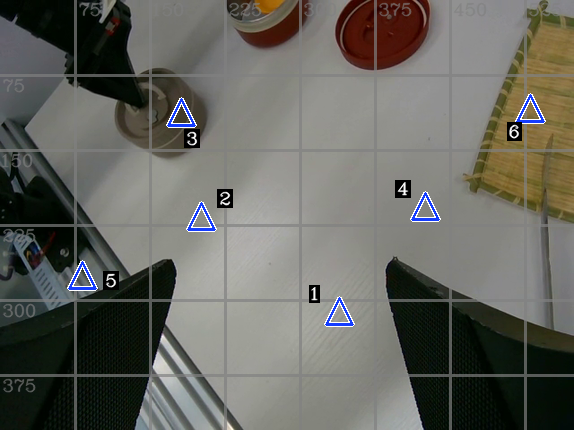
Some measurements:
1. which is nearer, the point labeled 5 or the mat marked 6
The mat marked 6
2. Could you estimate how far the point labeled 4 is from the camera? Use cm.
About 38.2 cm
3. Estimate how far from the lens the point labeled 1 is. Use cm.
About 38.7 cm
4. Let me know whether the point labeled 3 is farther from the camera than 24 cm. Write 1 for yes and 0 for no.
1
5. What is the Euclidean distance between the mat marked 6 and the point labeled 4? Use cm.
About 14.7 cm
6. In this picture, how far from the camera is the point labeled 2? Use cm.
About 48.6 cm
